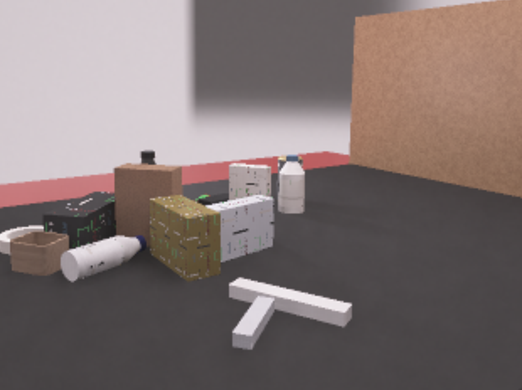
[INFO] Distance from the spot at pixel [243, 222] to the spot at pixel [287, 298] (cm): 24.2
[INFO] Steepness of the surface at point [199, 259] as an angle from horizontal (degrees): 90
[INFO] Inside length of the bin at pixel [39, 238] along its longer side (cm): 7.3
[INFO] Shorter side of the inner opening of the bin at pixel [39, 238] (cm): 6.0
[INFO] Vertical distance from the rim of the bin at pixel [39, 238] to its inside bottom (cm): 4.7
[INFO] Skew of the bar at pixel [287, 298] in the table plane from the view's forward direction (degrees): 62
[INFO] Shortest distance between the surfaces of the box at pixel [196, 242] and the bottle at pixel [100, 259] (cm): 1.3
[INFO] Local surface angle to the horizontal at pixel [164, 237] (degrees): 90
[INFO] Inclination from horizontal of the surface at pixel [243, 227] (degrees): 90
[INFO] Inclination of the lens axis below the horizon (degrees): 13
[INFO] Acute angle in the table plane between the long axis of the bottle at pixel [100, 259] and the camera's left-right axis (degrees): 54
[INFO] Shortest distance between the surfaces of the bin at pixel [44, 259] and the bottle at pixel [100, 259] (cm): 2.6
